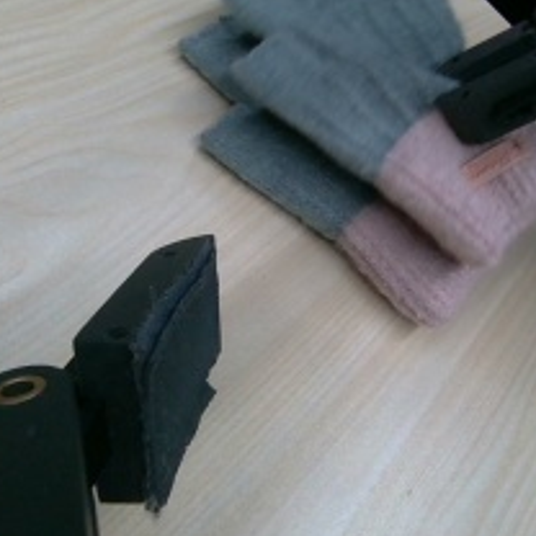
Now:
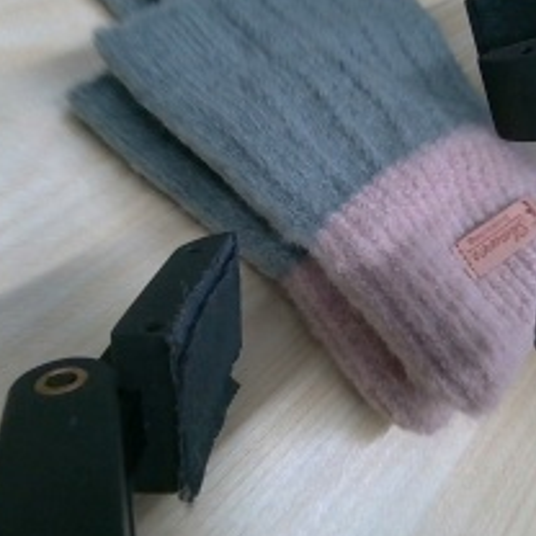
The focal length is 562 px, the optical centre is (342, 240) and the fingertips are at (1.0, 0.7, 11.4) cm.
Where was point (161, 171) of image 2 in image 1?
[261, 175]
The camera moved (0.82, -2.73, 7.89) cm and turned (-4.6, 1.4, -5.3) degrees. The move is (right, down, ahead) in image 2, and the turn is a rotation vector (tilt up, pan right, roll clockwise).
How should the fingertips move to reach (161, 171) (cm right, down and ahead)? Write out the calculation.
Match in image 1: (261, 175)
Lens distortion: small
Without the rotation = (261, 175) rotated by (4.6, -1.4, 5.3) degrees = (254, 120)
Parallax in x = 254 - 161 = 93 px
Pixels from centre = 254 - 342 = -88 px
Depth = (focal length * move right - pixels from centre * move ahead) / parallax = (562 * 0.82 - (-88) * 7.89) / 93 = (460.84 - (-694.32)) / 93 = 1155.16 / 93 = 12.4 cm
Right of the camera = (x - centre x) * depth / focal length = (161 - 342) * 12.4 / 562 = -4.0 cm
Down from the camera = (y - centre y) * depth / focal length = (171 - 240) * 12.4 / 562 = -1.5 cm
Offset = (right, down, depth) - fingertips = (-4.0, -1.5, 12.4) - (1.0, 0.7, 11.4) = (-5.0, -2.2, 1.0) cm
Is that point where the fingertips would close? no
